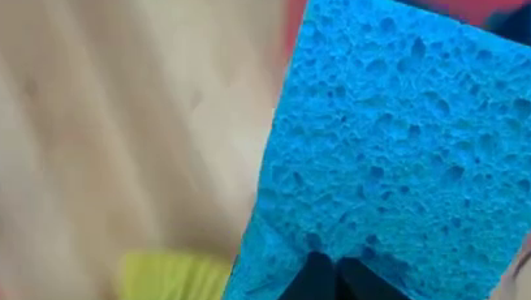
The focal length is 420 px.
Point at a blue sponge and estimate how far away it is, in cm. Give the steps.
Position in the image: (432, 120)
Opposite edges: (262, 166), (519, 242)
Span in pixels = √((519 - 262)² + (242 - 166)²) = 268 px
Physical span ≈ 6.8 cm
Distance = focal length · physical span / span in pixels = 420 · 6.8 / 268 = 10.7 cm
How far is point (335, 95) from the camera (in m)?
0.103
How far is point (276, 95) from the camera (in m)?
0.277
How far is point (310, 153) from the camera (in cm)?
10.6
